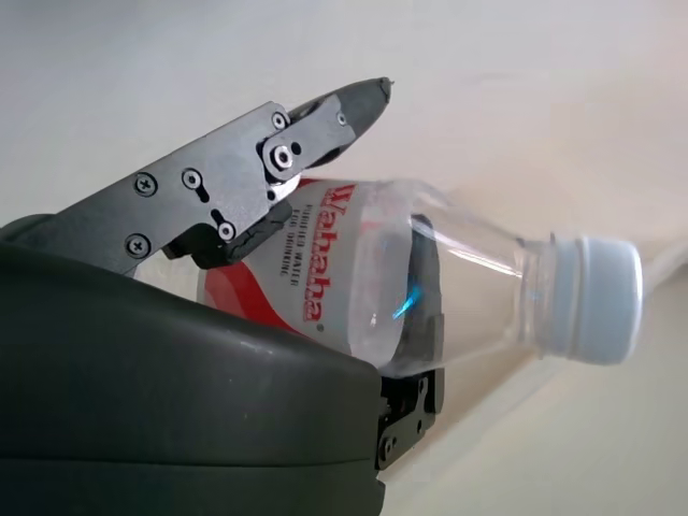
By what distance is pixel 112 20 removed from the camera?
207 millimetres

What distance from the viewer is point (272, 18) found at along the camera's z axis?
0.262 metres

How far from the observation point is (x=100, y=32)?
0.207 m

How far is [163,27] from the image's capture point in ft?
0.736

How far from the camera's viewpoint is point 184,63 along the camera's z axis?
0.802 ft

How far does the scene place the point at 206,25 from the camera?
239mm

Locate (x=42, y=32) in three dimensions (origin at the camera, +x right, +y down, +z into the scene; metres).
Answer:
(-0.143, -0.104, 0.192)

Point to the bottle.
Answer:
[430, 286]

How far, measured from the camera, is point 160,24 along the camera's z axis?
0.731 feet

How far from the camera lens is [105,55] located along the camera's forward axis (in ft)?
0.706
